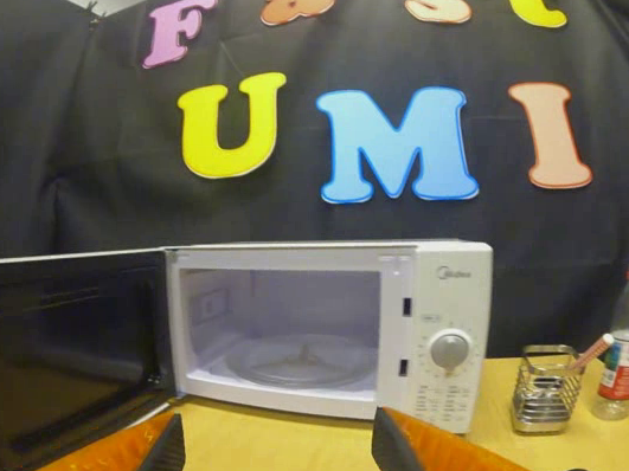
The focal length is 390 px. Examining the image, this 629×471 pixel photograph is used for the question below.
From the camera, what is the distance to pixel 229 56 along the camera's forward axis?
3.188 feet

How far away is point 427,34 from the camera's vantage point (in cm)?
84.4

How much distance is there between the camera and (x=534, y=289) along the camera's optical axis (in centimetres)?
71.4

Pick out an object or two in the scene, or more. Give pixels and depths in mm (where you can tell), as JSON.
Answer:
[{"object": "plastic bottle", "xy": [624, 346]}, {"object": "small wire basket", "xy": [545, 388]}, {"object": "white microwave", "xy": [387, 328], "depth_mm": 364}]

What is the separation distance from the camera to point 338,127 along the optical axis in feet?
2.839

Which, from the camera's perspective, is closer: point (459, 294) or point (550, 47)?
point (459, 294)

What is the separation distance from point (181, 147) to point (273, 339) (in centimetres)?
64.3

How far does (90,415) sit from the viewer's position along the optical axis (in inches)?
12.61

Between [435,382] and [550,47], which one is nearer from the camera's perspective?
[435,382]

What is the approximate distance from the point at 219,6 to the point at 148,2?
1.131ft

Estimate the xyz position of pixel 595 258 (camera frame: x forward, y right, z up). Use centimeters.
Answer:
(68.4, 61.4, -4.1)

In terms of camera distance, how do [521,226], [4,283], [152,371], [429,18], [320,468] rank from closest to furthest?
[4,283] < [320,468] < [152,371] < [521,226] < [429,18]

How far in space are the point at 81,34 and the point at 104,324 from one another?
1.364m

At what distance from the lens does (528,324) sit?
70.7cm

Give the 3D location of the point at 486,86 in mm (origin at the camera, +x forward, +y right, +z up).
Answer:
(795, 410, 407)

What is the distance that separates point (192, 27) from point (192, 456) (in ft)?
4.151

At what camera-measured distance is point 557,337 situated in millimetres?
685

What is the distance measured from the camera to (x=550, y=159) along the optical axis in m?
0.740
